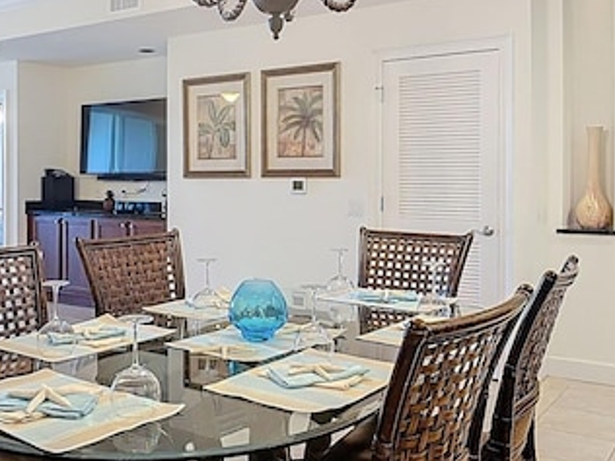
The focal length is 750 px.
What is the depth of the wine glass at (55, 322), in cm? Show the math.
Opposite edges: (60, 279), (55, 343)
Actual size ~ 20.9 cm
Apparent size = sqrt((60 - 55)**2 + (343 - 279)**2) = 64 px
Depth = focal length * actual size / apparent size = 750 * 20.9 / 64 = 244.9 cm
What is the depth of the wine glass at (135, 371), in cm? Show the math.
Opposite edges: (143, 315), (124, 392)
Actual size ~ 20.0 cm
Apparent size = sqrt((143 - 124)**2 + (392 - 315)**2) = 79 px
Depth = focal length * actual size / apparent size = 750 * 20.0 / 79 = 189.9 cm
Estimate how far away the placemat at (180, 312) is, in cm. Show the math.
Opposite edges: (143, 307), (227, 318)
Actual size ~ 32.4 cm
Apparent size = sqrt((227 - 143)**2 + (318 - 307)**2) = 85 px
Depth = focal length * actual size / apparent size = 750 * 32.4 / 85 = 285.9 cm
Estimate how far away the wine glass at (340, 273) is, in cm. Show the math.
Opposite edges: (345, 248), (338, 292)
Actual size ~ 18.8 cm
Apparent size = sqrt((345 - 338)**2 + (292 - 248)**2) = 45 px
Depth = focal length * actual size / apparent size = 750 * 18.8 / 45 = 313.3 cm
